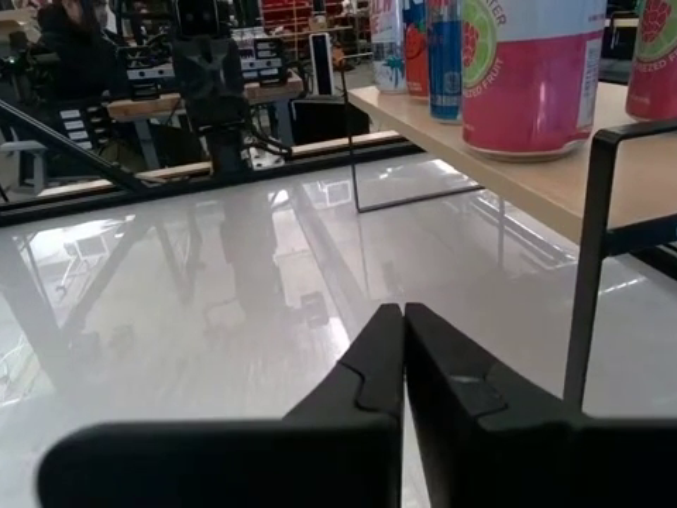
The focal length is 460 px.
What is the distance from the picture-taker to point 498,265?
419 mm

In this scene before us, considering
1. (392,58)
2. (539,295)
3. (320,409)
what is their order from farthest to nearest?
(392,58), (539,295), (320,409)

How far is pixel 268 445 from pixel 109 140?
2.338 m

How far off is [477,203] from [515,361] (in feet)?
0.919

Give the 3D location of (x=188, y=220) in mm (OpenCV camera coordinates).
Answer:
(-198, -44, 616)

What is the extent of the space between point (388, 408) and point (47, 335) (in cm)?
44.2

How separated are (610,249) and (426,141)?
0.537 ft

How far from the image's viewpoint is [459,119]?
316 mm

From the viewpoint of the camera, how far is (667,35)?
0.223 meters

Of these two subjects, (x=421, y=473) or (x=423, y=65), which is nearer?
(x=421, y=473)

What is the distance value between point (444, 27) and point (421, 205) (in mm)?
287

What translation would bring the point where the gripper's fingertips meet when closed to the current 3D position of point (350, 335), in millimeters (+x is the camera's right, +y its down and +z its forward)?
(-6, 45, 250)

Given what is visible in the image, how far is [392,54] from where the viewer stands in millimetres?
423

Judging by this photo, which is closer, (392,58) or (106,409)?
(106,409)

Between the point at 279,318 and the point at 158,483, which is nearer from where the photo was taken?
the point at 158,483

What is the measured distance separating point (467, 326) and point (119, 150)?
6.987ft

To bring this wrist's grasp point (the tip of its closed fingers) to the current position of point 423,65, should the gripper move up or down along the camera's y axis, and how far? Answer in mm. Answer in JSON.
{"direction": "up", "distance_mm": 174}

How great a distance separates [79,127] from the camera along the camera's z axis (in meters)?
2.008

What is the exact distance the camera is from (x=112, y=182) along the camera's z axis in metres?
0.708

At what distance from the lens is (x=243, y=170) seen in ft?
2.404

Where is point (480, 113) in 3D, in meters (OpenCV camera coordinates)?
(0.072, -0.071, 0.227)

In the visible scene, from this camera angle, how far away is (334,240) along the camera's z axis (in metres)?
0.510

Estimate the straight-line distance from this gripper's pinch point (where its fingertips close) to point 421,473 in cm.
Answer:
17.2

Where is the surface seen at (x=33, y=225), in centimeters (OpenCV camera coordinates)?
(-43.8, -4.2, 67.3)

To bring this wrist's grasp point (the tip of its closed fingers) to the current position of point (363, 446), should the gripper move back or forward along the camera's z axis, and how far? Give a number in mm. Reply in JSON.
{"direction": "back", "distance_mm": 73}

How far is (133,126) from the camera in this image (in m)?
2.093

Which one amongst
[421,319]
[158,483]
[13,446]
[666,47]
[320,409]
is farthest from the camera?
[13,446]
